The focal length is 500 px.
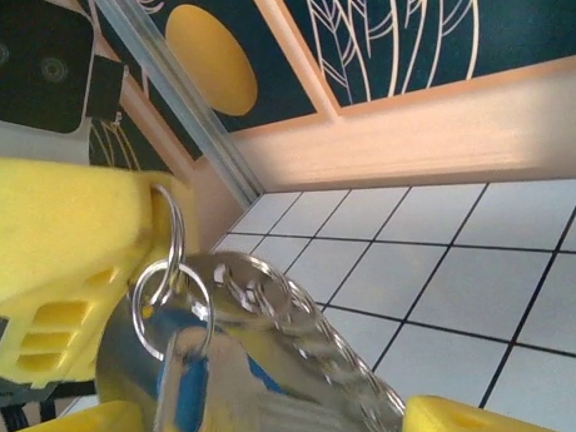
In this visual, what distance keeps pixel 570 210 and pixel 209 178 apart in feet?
1.843

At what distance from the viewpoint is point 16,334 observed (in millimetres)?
96

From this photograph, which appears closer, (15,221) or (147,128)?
(15,221)

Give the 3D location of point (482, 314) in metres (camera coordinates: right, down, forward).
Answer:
(0.163, 0.083, 0.419)

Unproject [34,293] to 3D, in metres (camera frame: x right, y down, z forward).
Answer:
(-0.047, 0.014, 0.088)

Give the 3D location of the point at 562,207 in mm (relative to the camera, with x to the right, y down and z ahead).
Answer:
(253, -8, 468)

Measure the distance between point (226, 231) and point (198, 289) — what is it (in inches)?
30.95

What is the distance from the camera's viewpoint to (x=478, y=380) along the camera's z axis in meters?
0.371

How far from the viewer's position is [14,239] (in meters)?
0.090

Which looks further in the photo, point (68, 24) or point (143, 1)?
point (143, 1)

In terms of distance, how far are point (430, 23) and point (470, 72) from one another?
63 mm

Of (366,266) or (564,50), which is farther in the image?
(366,266)

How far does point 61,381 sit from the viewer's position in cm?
12.1

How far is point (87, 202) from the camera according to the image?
0.092 m

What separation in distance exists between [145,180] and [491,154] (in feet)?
1.743

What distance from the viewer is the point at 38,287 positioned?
0.287 ft

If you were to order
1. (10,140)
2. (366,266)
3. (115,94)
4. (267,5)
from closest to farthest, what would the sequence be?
1. (10,140)
2. (115,94)
3. (366,266)
4. (267,5)

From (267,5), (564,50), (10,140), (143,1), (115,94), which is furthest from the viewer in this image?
(143,1)

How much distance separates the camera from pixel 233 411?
3.71 inches

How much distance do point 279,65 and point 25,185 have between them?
0.602 metres

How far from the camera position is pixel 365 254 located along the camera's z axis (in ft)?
1.872

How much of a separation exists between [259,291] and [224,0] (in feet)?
2.017

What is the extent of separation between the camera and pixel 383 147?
649 mm
